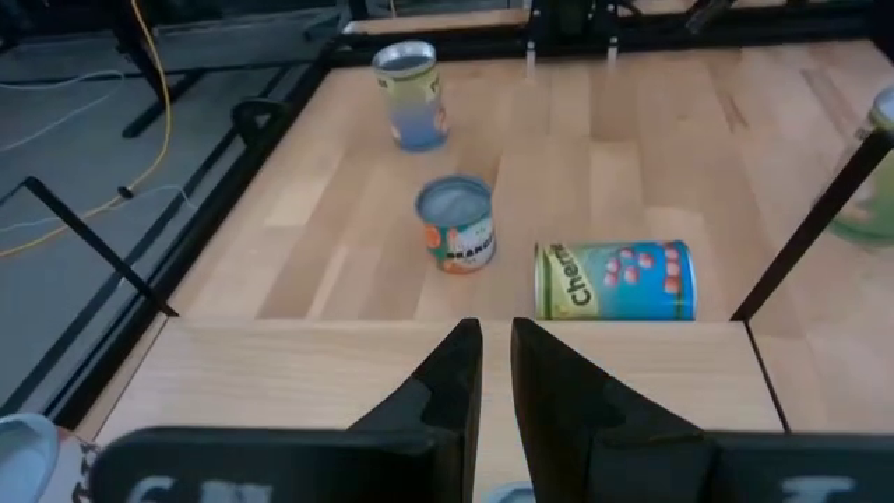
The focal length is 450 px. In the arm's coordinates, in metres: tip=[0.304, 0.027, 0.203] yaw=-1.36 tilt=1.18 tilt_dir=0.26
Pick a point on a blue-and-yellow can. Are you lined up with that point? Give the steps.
Blue-and-yellow can: at (405, 62)
Where the gripper would land if lowered vertically: below the picture
Offset right in the picture ≈ -0.069 m
Offset up in the picture ≈ 0.415 m
Picture right, in the arm's axes = (cos(yaw), sin(yaw)) = (cos(-1.36), sin(-1.36)) = (0.209, -0.978)
Picture up, in the arm's axes = (-sin(yaw), cos(yaw)) = (0.978, 0.209)
Move = offset right · picture right + offset up · picture up = -0.069 · (0.209, -0.978) + 0.415 · (0.978, 0.209) = (0.391, 0.154) m
New position = tip + move = (0.304, 0.027) + (0.391, 0.154) = (0.695, 0.181) m
Distance to move = √(0.391² + 0.154²) = 0.420 m
Lined up (within 0.02 m)? 0.420 ≥ 0.02, so no
